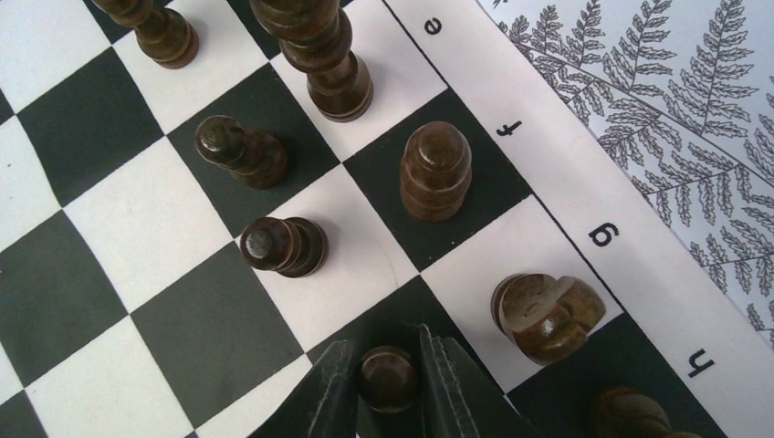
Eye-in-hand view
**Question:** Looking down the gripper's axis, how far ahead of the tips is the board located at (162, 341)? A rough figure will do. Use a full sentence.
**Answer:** Measured along the approach axis, the fingertips are short of the board located at (162, 341) by 1 cm.

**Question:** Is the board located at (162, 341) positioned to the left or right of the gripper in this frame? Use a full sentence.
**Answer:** To line up with the board located at (162, 341), the gripper must shift left.

